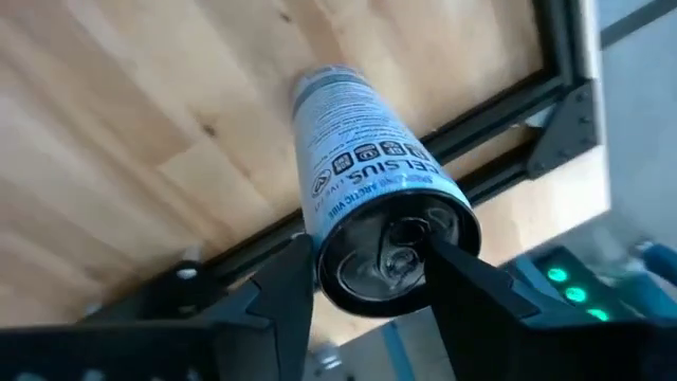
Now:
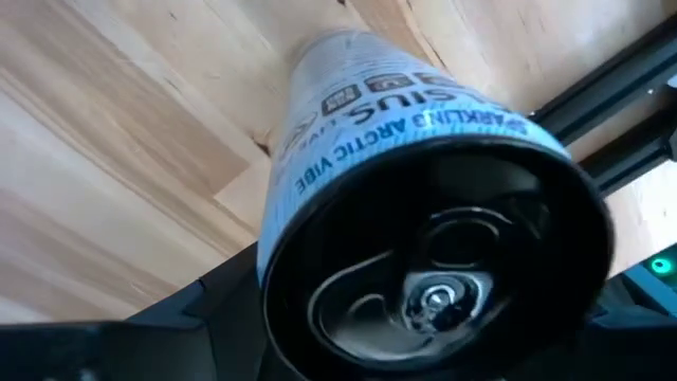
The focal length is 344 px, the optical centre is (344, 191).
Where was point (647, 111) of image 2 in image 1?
[518, 140]
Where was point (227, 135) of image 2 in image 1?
[176, 115]
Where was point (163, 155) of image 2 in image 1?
[113, 124]
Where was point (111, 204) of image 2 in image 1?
[56, 164]
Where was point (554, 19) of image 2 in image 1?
[452, 60]
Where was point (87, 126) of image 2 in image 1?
[40, 89]
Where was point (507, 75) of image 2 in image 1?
[415, 98]
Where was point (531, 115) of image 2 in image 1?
[429, 133]
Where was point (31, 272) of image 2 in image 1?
out of view
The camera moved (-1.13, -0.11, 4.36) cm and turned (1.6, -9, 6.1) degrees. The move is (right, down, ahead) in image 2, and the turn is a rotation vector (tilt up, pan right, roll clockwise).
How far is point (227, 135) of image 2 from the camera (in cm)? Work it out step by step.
In image 1: (176, 115)
Lens distortion: small
With the camera's turn undone = (176, 115) rotated by (-1.6, 9, -6.1) degrees = (233, 144)
Disparity in y = 144 - 135 = 9 px, too small to triangulate
Estimated depth ≈ 19.6 cm
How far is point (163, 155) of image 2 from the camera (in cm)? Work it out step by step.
In image 1: (113, 124)
Lens distortion: small
With the camera's turn undone = (113, 124) rotated by (-1.6, 9, -6.1) degrees = (180, 159)
Disparity in x = 180 - 163 = 17 px
Pixels from centre = 180 - 344 = -164 px
Depth = (focal length * move right - pixels from centre * move ahead) / disparity = (344 * (-1.13) - (-164) * 4.36) / 17 = (-388.72 - (-715.04)) / 17 = 326.32 / 17 = 19.2 cm
